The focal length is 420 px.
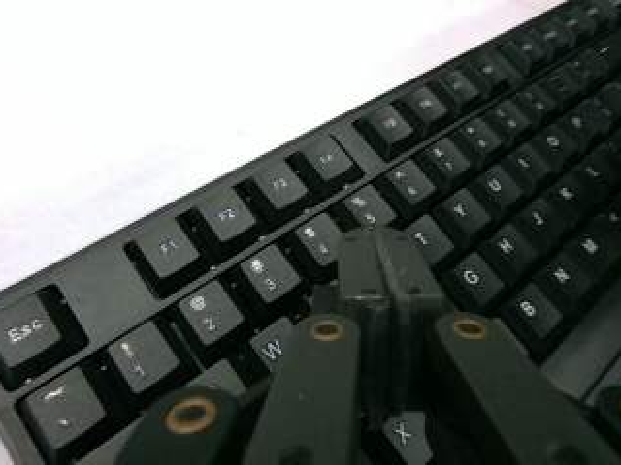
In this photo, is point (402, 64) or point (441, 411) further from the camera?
point (402, 64)

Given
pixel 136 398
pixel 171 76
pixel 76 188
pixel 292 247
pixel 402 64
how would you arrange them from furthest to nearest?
pixel 402 64 > pixel 171 76 > pixel 76 188 > pixel 292 247 > pixel 136 398

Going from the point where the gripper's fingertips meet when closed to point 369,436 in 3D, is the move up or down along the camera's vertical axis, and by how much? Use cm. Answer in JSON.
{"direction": "down", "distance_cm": 4.3}

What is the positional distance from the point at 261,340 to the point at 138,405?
1.29 inches

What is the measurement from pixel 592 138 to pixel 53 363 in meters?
0.200

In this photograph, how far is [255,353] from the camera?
0.363 ft

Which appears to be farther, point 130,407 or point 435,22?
point 435,22

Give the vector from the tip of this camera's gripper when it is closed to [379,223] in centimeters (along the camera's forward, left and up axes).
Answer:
(1.9, -0.5, 1.0)

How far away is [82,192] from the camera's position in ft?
0.481

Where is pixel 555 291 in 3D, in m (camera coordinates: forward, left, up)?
(0.132, -0.080, -0.019)

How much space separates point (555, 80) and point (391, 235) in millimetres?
133

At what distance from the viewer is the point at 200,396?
60 mm

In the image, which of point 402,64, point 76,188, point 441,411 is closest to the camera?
point 441,411

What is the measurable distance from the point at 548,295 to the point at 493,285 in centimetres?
2.0

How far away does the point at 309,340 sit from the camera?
68mm

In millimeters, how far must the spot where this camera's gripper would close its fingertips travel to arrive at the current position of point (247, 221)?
39

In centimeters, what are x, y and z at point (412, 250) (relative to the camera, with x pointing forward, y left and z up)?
(9.1, -2.2, -0.4)

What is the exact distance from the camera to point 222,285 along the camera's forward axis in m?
0.117

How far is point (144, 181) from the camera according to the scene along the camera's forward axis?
0.152 m

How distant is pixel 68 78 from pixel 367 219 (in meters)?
0.128

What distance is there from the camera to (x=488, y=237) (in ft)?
0.463

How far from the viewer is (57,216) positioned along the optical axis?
0.465 feet

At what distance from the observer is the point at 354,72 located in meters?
0.190

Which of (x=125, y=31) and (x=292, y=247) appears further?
(x=125, y=31)

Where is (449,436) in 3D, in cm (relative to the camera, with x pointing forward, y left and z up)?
(6.7, -2.3, -3.3)

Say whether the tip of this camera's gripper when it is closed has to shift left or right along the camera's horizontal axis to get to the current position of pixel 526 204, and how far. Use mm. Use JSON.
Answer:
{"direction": "right", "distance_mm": 62}

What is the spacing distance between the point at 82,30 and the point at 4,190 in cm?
7.8
